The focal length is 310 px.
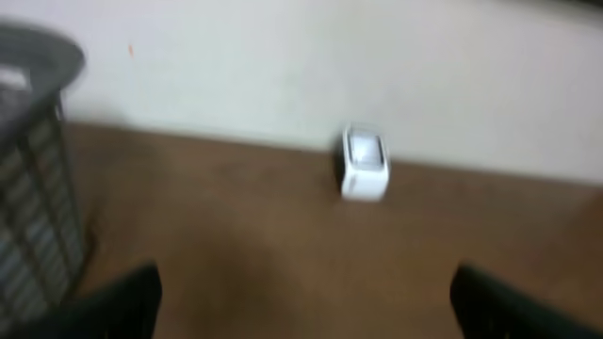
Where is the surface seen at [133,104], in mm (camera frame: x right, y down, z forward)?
(-329, -125, 586)

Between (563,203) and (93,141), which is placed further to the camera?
(563,203)

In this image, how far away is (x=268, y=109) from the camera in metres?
0.614

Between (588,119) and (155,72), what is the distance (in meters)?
0.922

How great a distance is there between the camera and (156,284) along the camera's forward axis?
0.312 ft

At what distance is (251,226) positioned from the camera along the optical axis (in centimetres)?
50.1

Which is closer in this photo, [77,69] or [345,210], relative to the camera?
[77,69]

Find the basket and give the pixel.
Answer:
(34, 188)

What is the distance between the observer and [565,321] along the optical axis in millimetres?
59

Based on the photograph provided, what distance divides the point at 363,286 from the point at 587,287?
0.453m

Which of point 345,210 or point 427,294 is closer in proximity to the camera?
point 427,294

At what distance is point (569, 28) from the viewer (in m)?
0.542

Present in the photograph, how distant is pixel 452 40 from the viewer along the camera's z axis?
1.775ft

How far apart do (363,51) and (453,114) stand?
0.256m

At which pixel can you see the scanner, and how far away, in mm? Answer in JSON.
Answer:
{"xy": [364, 165], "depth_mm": 576}

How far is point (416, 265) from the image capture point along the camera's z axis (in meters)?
0.517

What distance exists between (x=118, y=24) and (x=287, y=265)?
0.469 metres

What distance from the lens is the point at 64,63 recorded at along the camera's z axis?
9.85 inches

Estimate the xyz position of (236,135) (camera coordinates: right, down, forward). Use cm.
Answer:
(-14.2, -7.3, 64.9)
